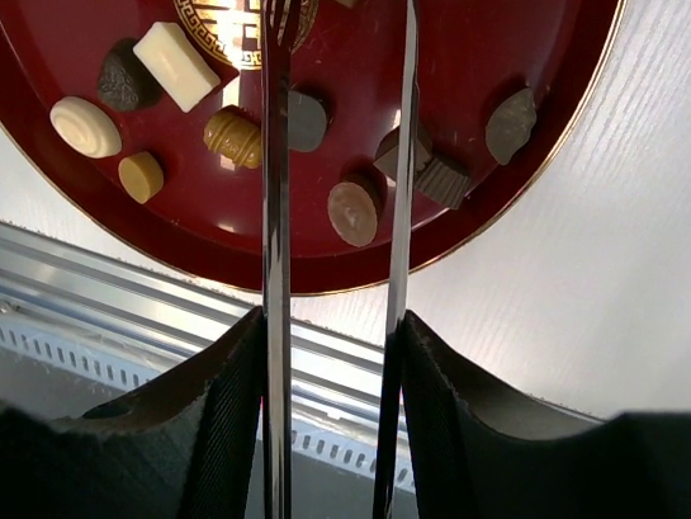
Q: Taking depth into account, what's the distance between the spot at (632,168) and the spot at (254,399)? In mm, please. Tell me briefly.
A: 196 mm
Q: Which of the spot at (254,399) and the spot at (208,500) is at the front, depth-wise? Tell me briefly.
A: The spot at (208,500), by the look of it.
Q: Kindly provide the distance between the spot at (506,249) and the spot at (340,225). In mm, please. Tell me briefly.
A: Approximately 87 mm.
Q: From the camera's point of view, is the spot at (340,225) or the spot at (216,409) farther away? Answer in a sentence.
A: The spot at (340,225) is further.
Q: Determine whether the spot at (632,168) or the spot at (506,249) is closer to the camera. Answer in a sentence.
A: The spot at (632,168) is in front.
